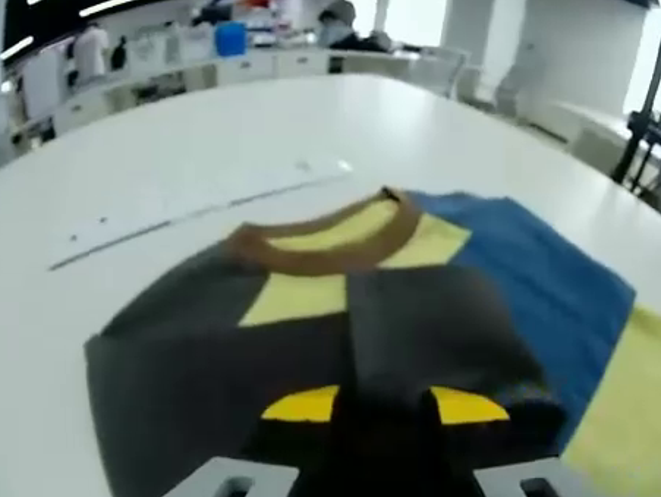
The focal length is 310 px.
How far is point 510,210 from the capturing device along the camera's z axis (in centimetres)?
23.2

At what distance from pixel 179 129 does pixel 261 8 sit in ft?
19.118

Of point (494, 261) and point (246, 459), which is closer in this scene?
point (246, 459)

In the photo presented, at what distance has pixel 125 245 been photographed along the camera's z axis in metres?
0.198

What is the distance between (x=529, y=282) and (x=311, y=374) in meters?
0.141

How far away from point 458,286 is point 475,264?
3.3cm

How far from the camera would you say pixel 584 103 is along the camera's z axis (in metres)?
2.770

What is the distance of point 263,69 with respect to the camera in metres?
1.786

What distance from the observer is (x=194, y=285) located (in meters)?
0.161

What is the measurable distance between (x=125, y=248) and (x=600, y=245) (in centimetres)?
40.0

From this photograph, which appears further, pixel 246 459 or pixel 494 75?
pixel 494 75

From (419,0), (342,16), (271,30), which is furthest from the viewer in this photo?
(271,30)

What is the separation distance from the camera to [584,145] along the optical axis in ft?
4.540

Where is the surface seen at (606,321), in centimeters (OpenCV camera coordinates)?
(16.8, 4.5, 13.3)

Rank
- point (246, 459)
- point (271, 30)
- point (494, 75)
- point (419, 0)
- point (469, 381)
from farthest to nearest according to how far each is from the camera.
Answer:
point (271, 30), point (419, 0), point (494, 75), point (469, 381), point (246, 459)

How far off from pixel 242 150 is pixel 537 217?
305 millimetres

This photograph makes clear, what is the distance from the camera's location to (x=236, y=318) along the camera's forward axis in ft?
0.487

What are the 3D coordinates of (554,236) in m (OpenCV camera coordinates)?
(0.176, -0.011, 0.202)

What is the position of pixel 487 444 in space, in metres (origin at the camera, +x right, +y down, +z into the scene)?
(0.040, 0.053, 0.064)

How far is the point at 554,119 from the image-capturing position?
3231 millimetres

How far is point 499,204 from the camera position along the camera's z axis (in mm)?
241

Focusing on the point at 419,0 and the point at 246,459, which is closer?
the point at 246,459

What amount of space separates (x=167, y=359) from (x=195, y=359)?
1.5 cm
